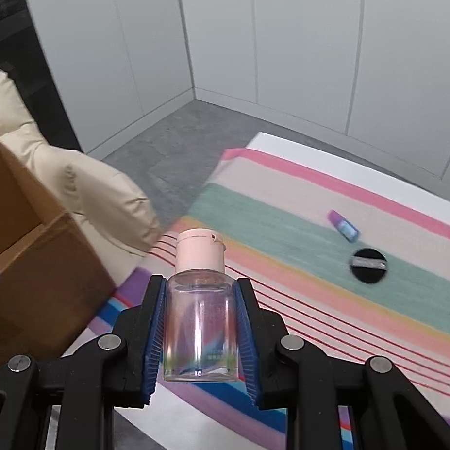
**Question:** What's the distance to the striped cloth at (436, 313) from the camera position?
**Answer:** 28.8 cm

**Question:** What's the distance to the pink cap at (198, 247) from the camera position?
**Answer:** 11.5 cm

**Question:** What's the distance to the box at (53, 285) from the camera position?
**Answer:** 28.8 cm

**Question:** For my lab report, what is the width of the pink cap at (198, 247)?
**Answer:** 1.9 cm

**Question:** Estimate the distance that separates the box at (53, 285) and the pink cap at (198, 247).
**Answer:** 24.1 cm

